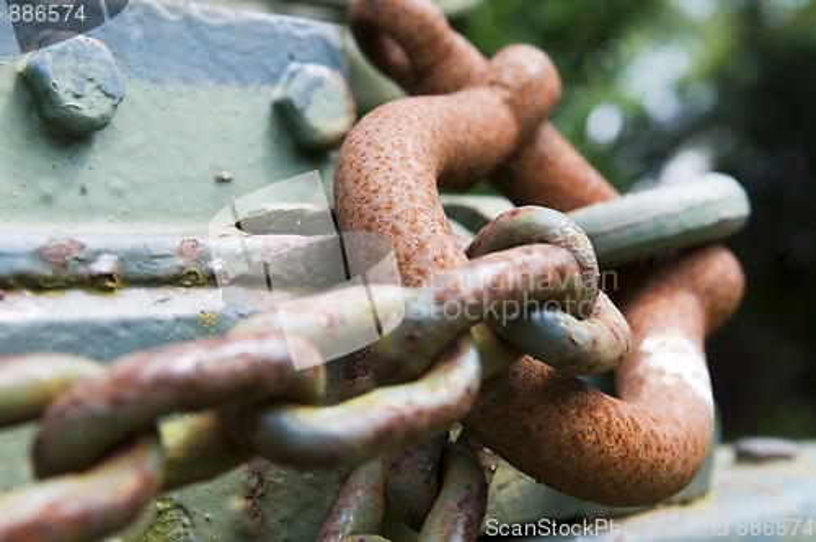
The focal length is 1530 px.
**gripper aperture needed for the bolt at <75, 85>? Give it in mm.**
Approx. 30 millimeters.

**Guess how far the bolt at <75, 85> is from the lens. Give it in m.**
Approx. 0.465 meters.

